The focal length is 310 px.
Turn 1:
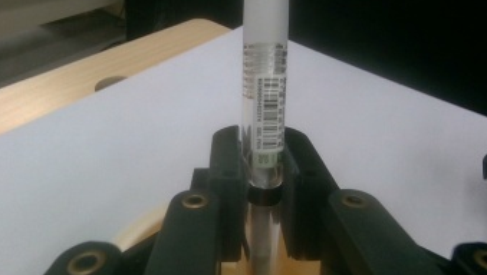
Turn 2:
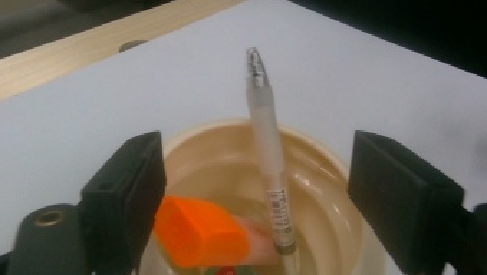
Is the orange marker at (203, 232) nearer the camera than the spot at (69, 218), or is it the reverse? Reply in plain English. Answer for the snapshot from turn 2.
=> Of the orange marker at (203, 232) and the spot at (69, 218), the shallower in depth is the spot at (69, 218).
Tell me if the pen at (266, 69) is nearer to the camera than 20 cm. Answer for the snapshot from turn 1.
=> yes
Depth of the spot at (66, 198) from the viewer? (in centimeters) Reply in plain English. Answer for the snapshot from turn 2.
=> The camera depth at the spot at (66, 198) is 20.9 cm.
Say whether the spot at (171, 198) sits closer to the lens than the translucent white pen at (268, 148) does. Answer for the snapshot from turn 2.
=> yes
